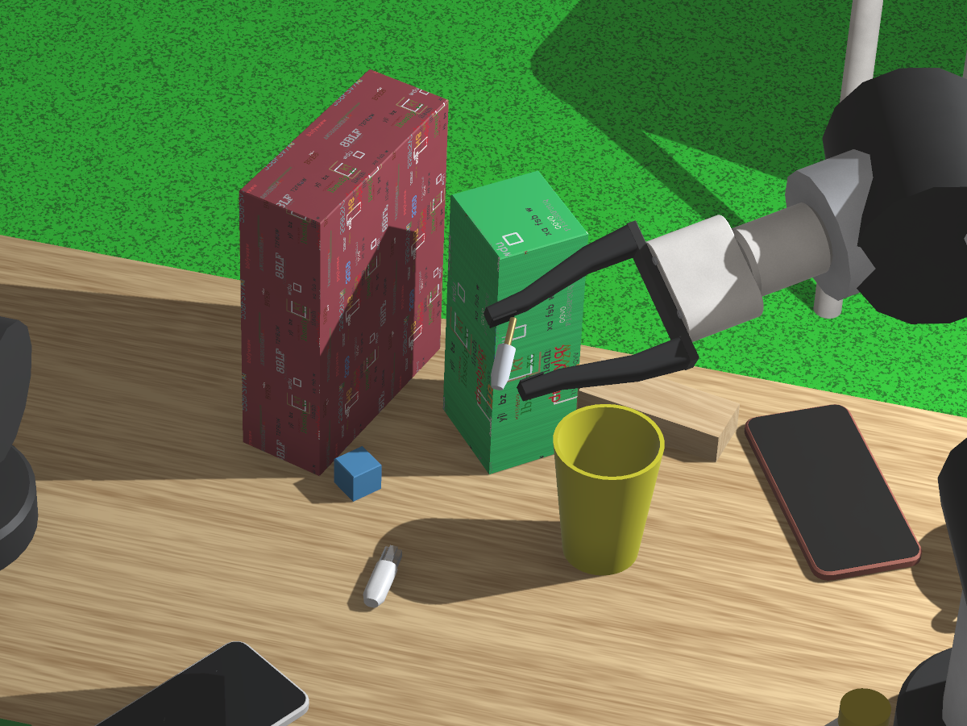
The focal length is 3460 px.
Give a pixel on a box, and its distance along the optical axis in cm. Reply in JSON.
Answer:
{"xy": [546, 338], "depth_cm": 230.5}

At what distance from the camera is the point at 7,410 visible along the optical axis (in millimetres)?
2227

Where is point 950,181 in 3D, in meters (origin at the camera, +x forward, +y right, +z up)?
(1.927, 0.260, 0.101)

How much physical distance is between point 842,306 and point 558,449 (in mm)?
1264

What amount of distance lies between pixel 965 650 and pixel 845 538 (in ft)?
0.748

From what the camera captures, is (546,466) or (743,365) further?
(743,365)

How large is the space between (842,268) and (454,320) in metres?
0.443

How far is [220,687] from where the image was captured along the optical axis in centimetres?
219.7

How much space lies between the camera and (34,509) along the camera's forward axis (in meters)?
2.291

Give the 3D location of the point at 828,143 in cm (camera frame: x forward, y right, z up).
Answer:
(202.1, 20.2, 12.8)

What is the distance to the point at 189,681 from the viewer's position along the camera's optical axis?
220.0 centimetres

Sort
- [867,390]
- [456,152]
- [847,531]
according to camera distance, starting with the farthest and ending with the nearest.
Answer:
[456,152]
[867,390]
[847,531]

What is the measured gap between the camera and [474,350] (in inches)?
91.55

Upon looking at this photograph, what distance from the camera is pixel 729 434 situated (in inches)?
94.25

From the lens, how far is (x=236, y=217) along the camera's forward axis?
3535mm

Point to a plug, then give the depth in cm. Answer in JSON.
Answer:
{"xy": [504, 359], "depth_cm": 192.6}

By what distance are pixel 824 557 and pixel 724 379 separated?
0.637ft

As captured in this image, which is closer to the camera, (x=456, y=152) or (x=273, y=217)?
(x=273, y=217)

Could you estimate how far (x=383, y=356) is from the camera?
2.377 metres
